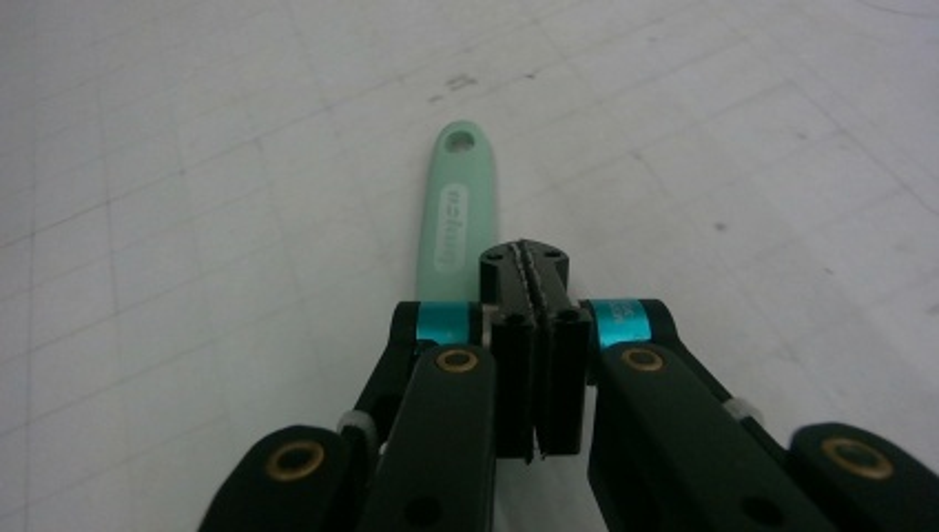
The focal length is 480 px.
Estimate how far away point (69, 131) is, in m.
0.157
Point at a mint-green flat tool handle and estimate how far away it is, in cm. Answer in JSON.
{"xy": [459, 216], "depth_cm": 11.3}
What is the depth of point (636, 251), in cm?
11.2
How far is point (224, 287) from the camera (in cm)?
12.3
